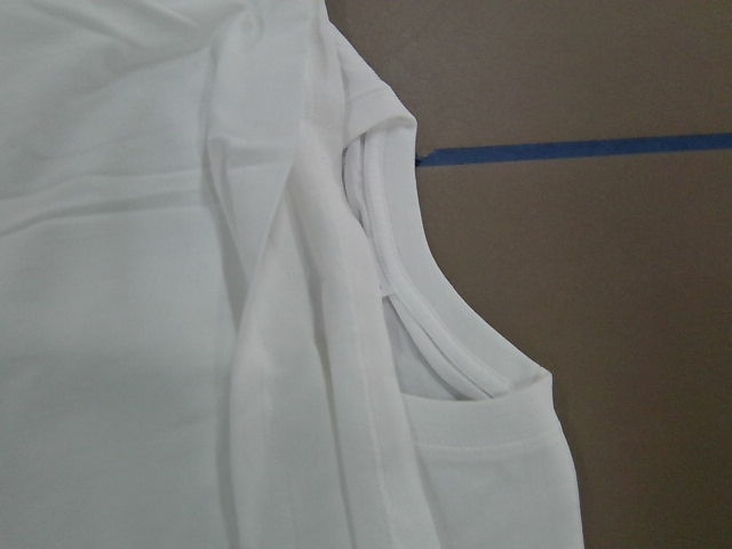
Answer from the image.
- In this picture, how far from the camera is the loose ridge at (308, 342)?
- around 239 millimeters
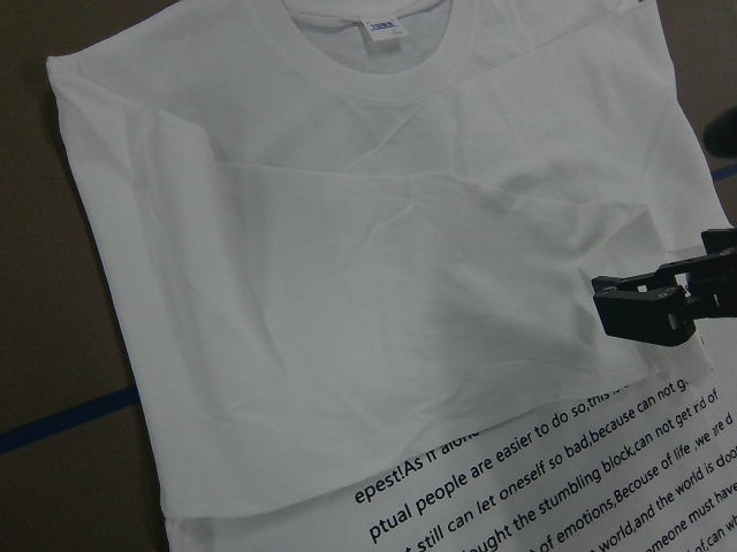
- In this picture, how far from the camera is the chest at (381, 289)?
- around 352 millimeters
